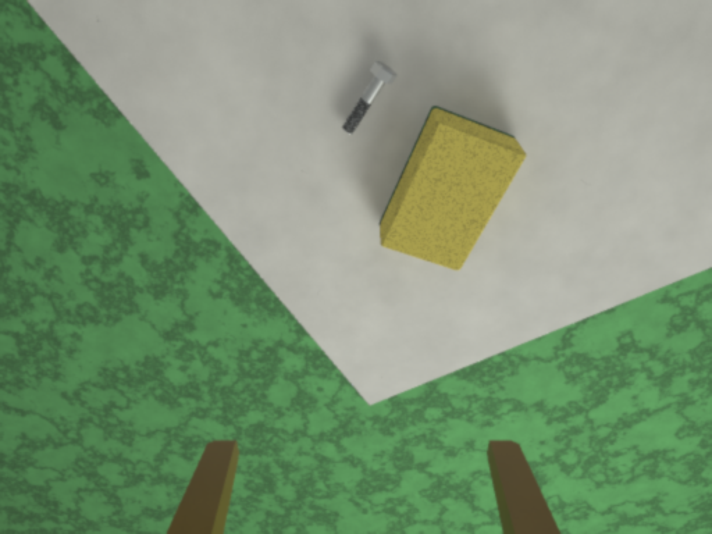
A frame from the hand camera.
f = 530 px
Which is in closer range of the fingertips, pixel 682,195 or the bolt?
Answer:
bolt
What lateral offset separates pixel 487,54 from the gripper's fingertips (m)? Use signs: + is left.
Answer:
-0.086
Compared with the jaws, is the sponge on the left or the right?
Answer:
right
